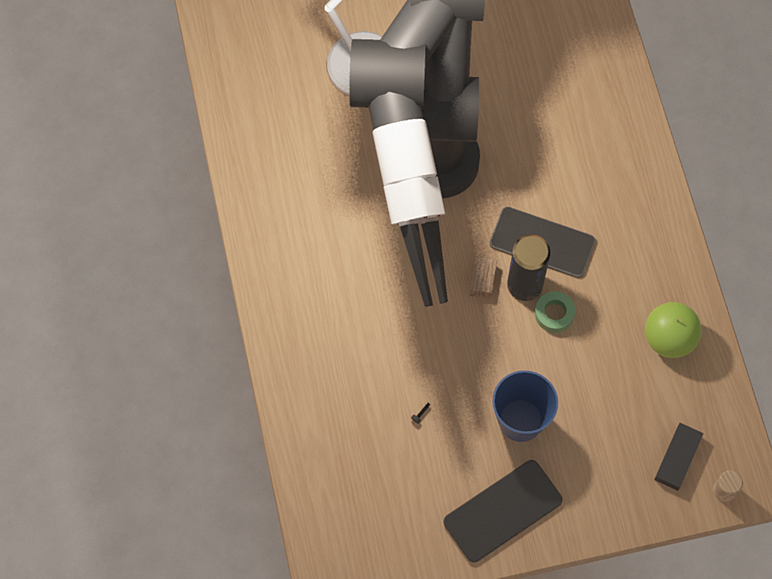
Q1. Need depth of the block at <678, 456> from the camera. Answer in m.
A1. 2.26 metres.

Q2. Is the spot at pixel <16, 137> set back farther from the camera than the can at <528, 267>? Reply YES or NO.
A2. YES.

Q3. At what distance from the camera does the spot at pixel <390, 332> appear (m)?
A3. 2.35 metres.

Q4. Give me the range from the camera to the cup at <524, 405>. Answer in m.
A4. 2.30 metres.

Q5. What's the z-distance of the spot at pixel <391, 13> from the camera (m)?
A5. 2.54 metres.

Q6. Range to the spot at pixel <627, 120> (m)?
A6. 2.47 metres.

